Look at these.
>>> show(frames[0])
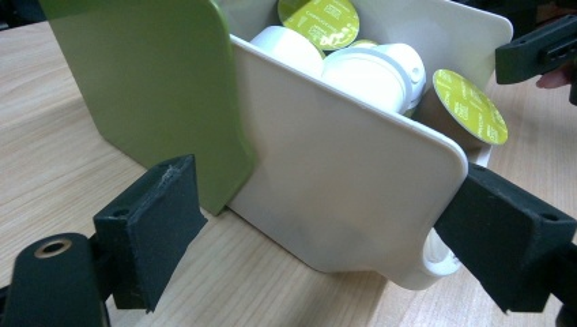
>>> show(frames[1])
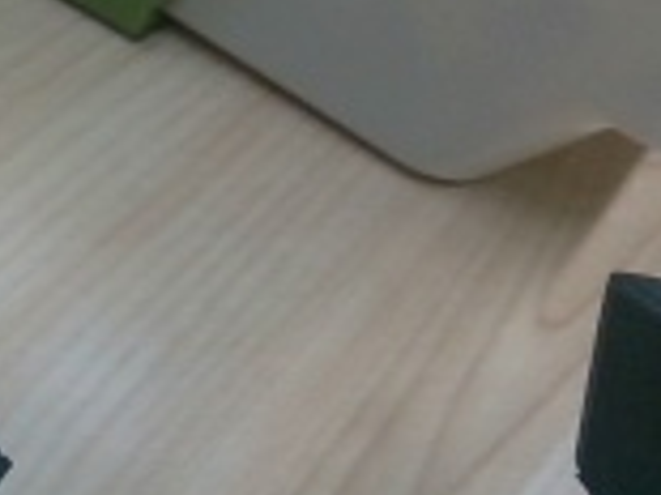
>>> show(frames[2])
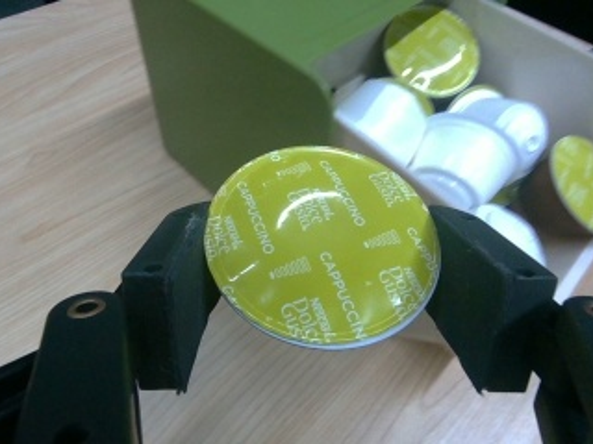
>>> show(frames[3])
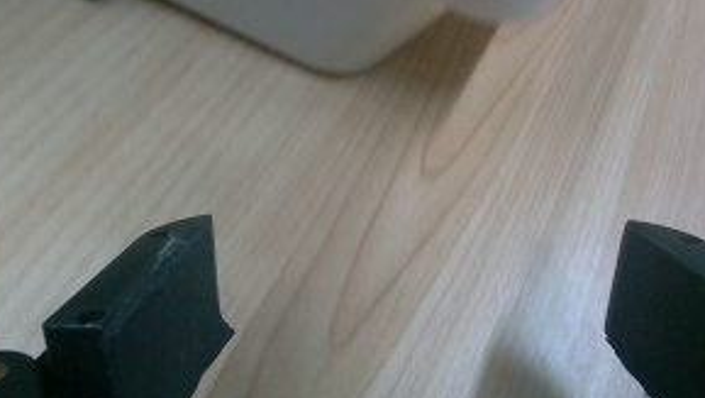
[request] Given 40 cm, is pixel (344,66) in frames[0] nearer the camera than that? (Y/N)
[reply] Y
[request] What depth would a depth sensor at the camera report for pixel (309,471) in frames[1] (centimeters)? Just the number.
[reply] 15.9
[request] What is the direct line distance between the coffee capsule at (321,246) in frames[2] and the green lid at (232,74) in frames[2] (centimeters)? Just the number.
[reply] 11.2
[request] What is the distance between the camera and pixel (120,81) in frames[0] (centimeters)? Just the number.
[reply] 15.5
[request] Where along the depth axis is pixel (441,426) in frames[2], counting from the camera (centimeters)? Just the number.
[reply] 20.0
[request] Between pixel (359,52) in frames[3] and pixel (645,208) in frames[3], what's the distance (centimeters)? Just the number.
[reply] 8.4
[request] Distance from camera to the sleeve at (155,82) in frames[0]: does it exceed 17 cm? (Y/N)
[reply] N
